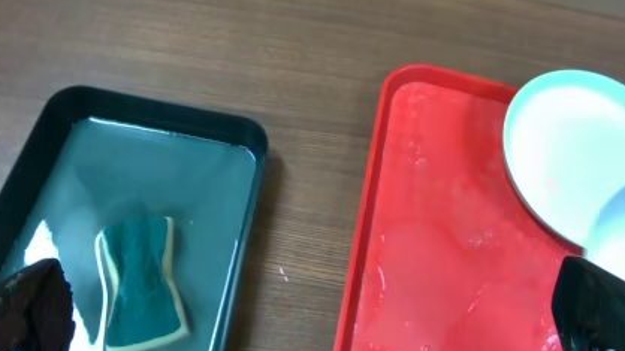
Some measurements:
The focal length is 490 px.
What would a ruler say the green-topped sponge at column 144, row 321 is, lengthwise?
9.0 cm
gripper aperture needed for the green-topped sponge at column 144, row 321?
4.7 cm
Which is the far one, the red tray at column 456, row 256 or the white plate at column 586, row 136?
The white plate
